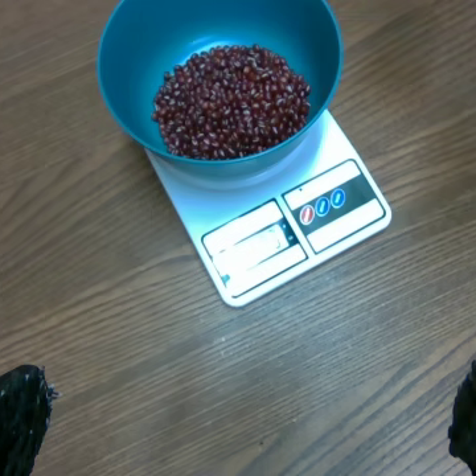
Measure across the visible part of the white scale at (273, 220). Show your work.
Real size ≈ 15.2 cm
Edge pixels: (187, 233), (352, 148)
Apparent size = √((352 − 187)² + (233 − 148)²) = 186 px
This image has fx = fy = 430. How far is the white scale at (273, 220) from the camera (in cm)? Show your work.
Distance from the camera = focal length × real size / apparent size = 430 × 15.2 / 186 = 35.1 cm
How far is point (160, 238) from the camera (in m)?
0.365
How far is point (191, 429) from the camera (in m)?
0.322
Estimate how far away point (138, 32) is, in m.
0.321
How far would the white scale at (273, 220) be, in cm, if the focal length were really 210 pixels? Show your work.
Distance from the camera = focal length × real size / apparent size = 210 × 15.2 / 186 = 17.2 cm
